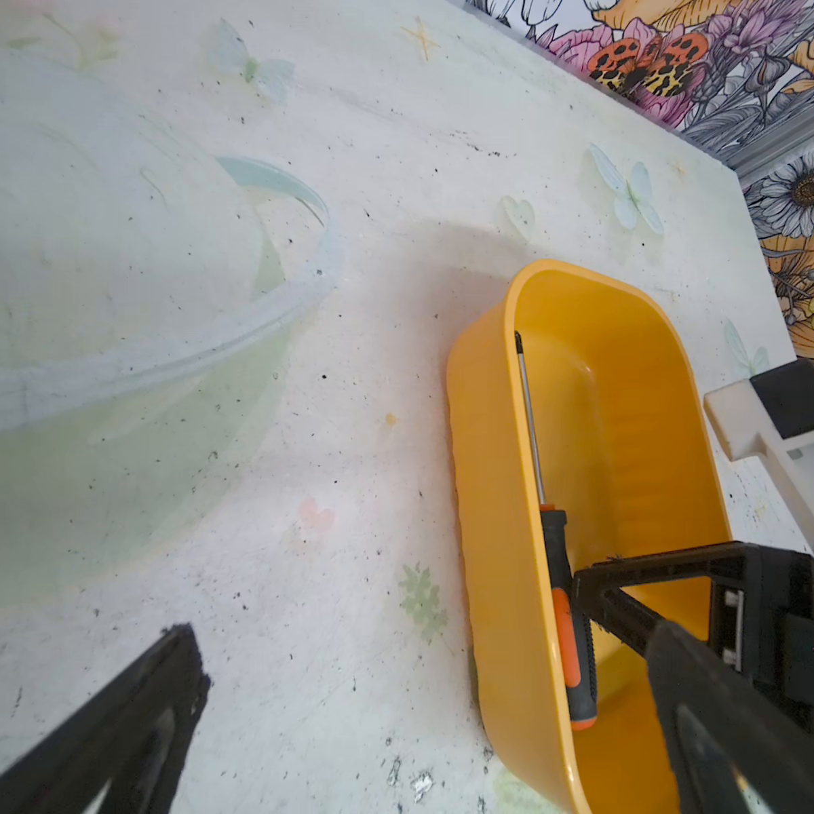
In this image, is the screwdriver at column 572, row 623 less than 40 centimeters from the tips of the fingers?
yes
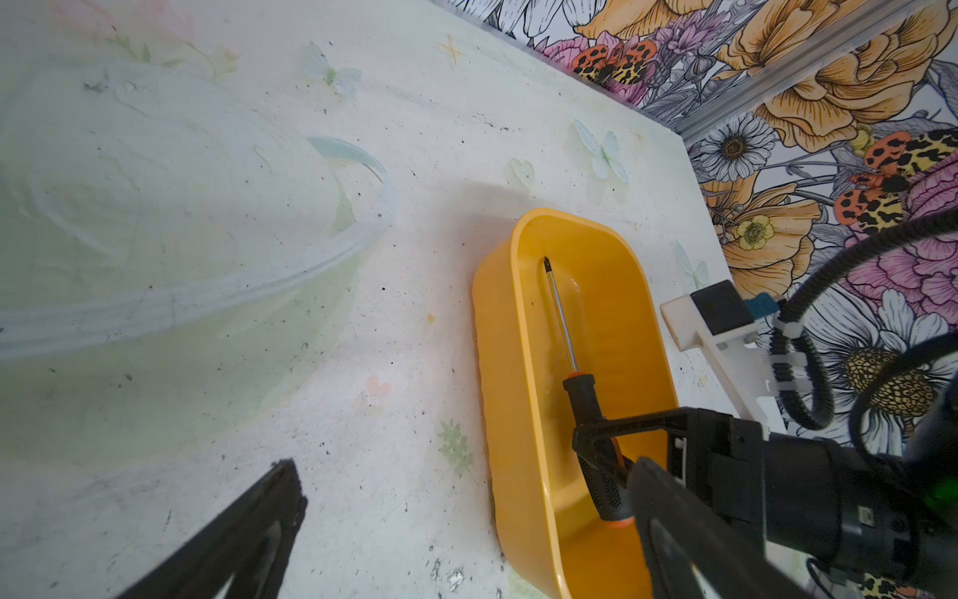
In this image, is the screwdriver at column 610, row 497 less than 10 centimeters from the tips of the fingers?
no
